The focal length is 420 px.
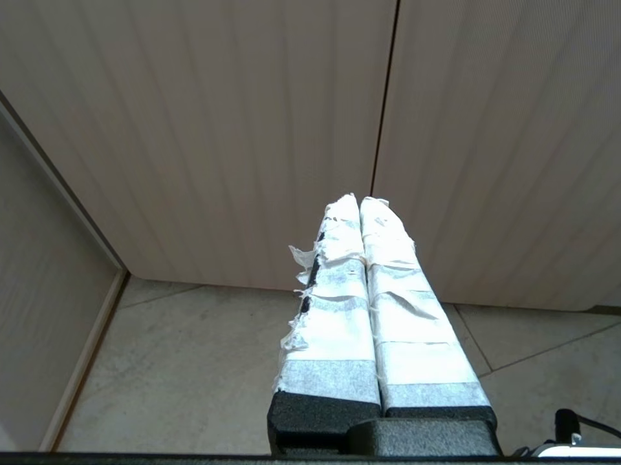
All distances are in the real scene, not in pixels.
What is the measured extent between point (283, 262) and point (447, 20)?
46.3 centimetres

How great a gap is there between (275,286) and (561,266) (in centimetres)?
48.6

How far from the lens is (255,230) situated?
25.81 inches

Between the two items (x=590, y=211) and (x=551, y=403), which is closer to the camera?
(x=590, y=211)

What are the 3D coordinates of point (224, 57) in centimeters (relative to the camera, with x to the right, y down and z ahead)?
(-8.4, -17.2, 41.6)

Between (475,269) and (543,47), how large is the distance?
1.270ft

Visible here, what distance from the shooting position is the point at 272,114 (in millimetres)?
468

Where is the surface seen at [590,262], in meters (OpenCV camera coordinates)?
(0.426, 0.046, 0.623)

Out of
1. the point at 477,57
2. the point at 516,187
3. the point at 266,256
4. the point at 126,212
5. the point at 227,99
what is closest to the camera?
the point at 477,57

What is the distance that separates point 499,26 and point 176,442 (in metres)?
0.733

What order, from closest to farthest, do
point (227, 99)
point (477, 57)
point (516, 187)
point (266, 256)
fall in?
point (477, 57) → point (227, 99) → point (516, 187) → point (266, 256)

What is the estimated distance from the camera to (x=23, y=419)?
2.036 feet

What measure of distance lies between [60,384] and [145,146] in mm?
442

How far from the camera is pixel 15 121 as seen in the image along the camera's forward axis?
1.727 feet

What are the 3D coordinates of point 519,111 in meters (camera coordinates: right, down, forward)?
(0.215, -0.125, 0.426)

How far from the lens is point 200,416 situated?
0.716 m

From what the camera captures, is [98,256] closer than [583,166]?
No

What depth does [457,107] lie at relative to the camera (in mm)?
432

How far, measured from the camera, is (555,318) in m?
0.792

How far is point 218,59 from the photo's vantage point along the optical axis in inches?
16.51

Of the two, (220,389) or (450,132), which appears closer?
(450,132)

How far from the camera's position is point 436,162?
497 millimetres

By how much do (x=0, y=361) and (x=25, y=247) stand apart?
156 millimetres
